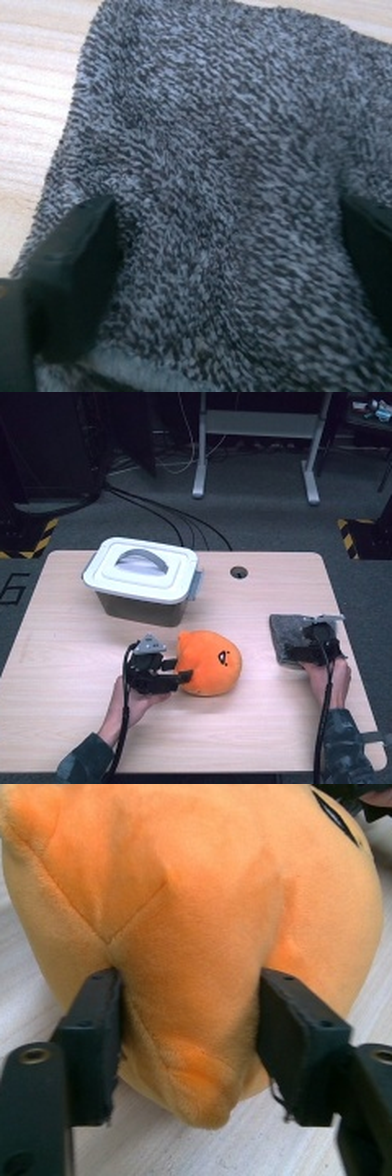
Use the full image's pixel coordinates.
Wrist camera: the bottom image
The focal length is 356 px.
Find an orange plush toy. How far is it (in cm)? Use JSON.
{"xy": [190, 907], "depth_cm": 8.0}
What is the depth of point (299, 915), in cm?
9.8
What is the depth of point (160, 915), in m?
0.082
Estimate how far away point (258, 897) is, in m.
0.087
